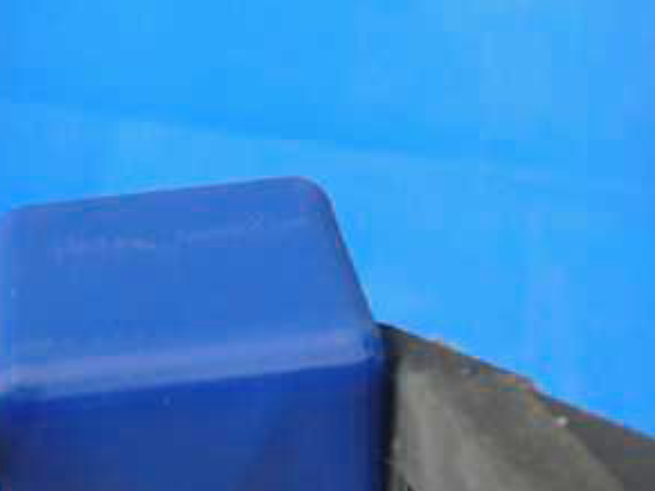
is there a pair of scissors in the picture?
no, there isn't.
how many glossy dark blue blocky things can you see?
there's just one.
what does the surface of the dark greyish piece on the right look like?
it looks worn and scuffed, with a rough, chipped edge.
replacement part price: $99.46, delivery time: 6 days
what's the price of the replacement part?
the replacement part is $99.46.
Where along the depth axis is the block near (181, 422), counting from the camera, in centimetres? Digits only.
13.1
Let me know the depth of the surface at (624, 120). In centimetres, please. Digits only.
56.9
